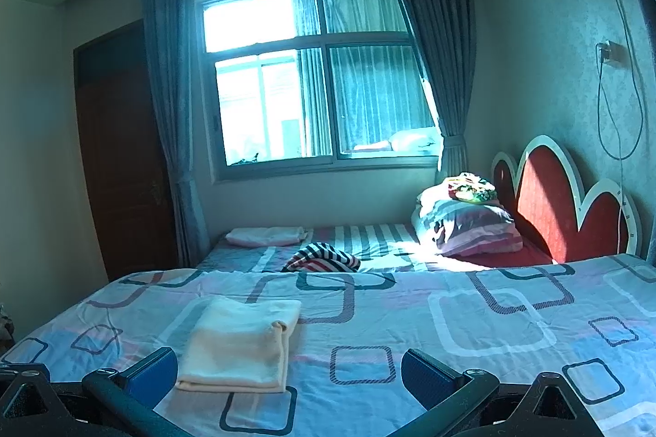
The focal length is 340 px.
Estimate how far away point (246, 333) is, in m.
0.61
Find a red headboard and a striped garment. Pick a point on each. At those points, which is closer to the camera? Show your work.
Red headboard: at (572, 225), depth ≈ 117.6 cm
Striped garment: at (317, 256), depth ≈ 138.6 cm
Comparison: 117.6 < 138.6
Closer to the camera: red headboard
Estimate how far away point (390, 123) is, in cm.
221.0
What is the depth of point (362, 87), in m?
2.15
